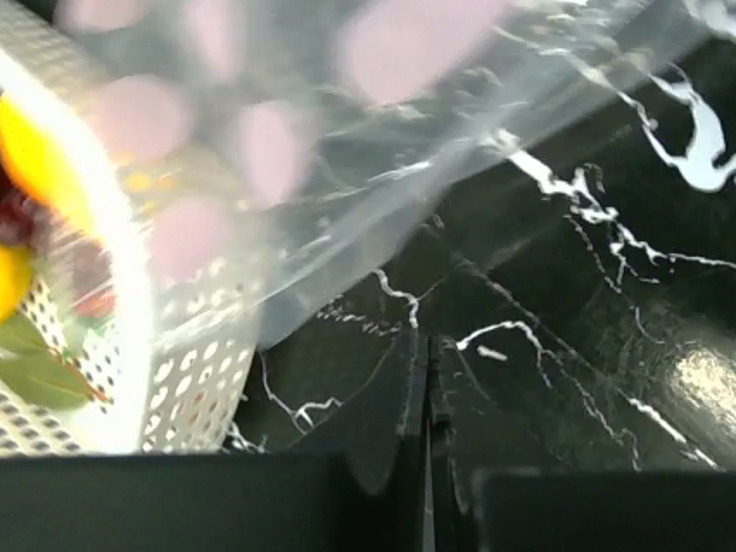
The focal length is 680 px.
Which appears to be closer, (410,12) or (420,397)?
(420,397)

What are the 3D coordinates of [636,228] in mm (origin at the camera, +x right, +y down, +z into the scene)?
(84, -15, 203)

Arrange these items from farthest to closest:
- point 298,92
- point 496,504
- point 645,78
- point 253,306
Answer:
point 253,306
point 645,78
point 298,92
point 496,504

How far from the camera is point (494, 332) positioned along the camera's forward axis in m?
0.24

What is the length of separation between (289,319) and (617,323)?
0.15 meters

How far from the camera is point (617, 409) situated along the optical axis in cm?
21.6

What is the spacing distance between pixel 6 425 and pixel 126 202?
0.24 metres

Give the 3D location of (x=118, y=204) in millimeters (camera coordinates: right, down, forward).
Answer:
(-76, -22, 216)

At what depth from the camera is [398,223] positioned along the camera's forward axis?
259mm

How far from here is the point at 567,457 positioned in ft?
0.76

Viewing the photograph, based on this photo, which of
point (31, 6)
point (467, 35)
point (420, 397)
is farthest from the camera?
point (31, 6)

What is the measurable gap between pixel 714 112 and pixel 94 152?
0.620 ft

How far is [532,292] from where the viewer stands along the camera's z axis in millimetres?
228

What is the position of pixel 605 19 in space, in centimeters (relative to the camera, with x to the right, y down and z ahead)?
(7.3, -7.9, 19.9)

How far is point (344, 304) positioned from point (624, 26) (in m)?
0.15

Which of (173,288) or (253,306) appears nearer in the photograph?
(173,288)

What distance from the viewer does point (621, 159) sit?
203mm

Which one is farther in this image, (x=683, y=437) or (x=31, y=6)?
(x=31, y=6)

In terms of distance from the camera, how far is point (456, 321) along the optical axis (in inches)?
9.82

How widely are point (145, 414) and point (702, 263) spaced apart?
184 millimetres

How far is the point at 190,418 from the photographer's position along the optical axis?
0.897 feet

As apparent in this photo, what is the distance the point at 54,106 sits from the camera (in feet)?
0.75
